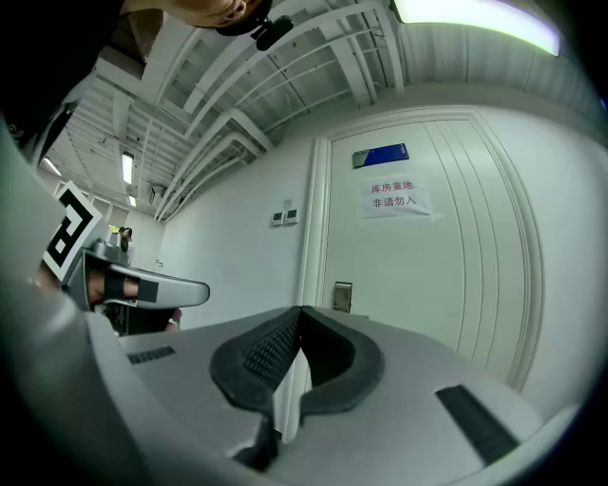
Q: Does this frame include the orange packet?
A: no
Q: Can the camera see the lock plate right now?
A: yes
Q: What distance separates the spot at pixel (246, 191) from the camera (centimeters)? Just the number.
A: 119.3
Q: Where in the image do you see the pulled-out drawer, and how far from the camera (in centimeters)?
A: pulled-out drawer not visible
